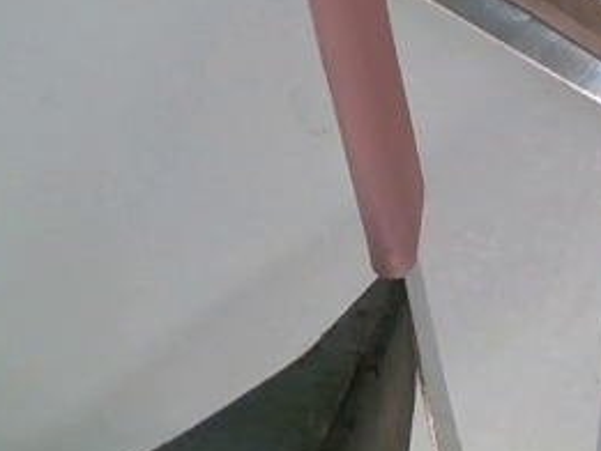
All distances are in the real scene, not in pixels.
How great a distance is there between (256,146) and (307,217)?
1.10 inches

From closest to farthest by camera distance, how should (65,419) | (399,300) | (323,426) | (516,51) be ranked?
(323,426) → (399,300) → (516,51) → (65,419)

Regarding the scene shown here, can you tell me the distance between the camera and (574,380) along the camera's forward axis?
1.103 feet

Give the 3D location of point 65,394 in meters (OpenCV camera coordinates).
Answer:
(-0.064, 0.048, 0.313)

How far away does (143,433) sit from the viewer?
0.330 metres

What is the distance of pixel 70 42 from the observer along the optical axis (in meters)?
0.230

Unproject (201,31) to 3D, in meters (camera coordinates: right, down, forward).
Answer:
(-0.021, -0.044, 0.230)

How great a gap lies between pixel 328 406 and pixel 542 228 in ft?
0.660

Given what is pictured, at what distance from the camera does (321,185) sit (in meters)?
0.265

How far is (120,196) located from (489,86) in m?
0.095

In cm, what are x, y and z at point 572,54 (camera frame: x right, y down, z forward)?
(6.5, -4.2, 23.1)

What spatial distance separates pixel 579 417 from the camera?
35.3 cm

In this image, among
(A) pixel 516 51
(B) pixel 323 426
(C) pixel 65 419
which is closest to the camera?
(B) pixel 323 426

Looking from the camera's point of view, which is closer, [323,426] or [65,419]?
[323,426]

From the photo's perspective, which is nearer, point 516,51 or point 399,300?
point 399,300

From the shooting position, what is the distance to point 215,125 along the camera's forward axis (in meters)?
0.249

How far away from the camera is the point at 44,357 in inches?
11.82

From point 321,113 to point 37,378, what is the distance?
0.118 m

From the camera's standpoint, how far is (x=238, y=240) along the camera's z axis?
0.906ft

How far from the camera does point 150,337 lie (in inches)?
11.77

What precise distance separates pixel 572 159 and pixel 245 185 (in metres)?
0.088

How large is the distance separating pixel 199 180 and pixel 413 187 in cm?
12.5

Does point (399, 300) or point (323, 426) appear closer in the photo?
point (323, 426)
